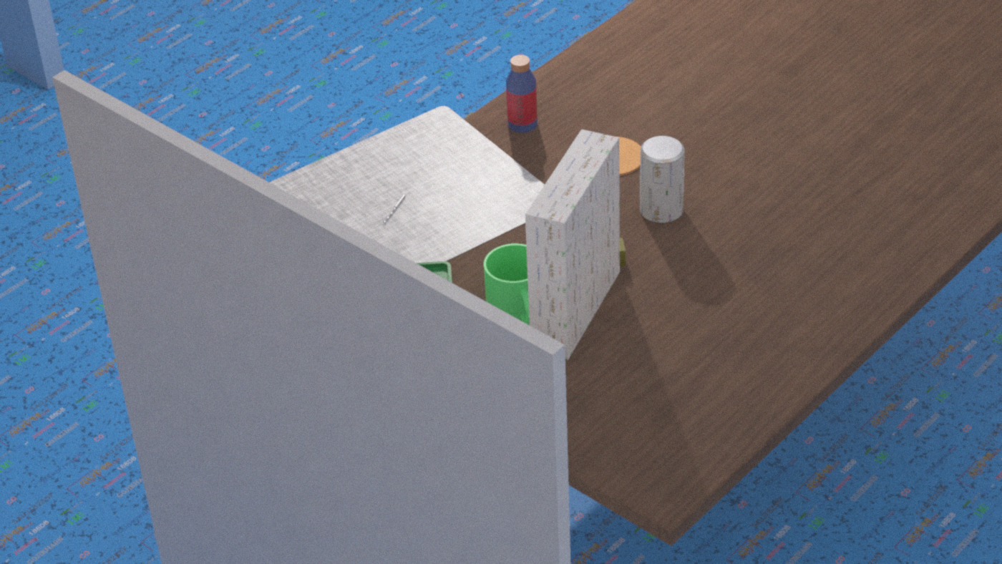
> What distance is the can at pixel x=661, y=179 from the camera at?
299 centimeters.
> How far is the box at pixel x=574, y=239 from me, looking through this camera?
272 centimeters.
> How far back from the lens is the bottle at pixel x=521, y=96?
319 centimeters.
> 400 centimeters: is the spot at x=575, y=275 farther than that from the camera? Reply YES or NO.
NO.
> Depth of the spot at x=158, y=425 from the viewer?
290 centimeters.
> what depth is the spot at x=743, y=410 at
274 centimeters.
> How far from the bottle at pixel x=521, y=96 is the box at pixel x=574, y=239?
53 centimeters.
